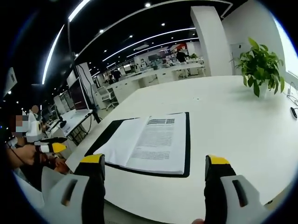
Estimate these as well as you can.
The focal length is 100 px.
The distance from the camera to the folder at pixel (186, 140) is 31.3 cm.
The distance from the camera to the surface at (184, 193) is 16.7 cm.
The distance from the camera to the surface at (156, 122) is 45.2 cm.
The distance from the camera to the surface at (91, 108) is 66.6 cm.
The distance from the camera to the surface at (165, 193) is 18.2 cm.
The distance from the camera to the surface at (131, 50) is 509.4 cm.
